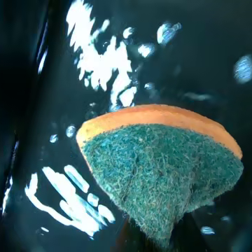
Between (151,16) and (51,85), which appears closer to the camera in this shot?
(151,16)

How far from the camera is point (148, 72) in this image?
0.468ft

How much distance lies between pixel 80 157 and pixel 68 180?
19 mm

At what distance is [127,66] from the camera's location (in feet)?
0.47

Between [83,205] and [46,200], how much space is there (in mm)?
28

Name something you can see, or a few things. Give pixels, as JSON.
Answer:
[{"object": "sponge", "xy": [160, 171]}]

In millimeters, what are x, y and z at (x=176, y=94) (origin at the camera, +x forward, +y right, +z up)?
(140, 32, 20)

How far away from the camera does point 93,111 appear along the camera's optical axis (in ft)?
0.50

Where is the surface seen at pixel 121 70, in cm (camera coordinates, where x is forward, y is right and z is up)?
(14.6, -0.2, 3.5)

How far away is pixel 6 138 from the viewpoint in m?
0.16

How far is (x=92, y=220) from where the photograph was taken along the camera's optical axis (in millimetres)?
166

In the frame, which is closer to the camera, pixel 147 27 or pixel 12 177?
pixel 147 27

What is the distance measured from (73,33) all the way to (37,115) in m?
0.06

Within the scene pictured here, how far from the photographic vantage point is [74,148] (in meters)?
0.16

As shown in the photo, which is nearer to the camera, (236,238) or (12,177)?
(236,238)

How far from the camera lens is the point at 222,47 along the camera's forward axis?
0.428 feet

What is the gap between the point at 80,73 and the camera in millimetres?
152
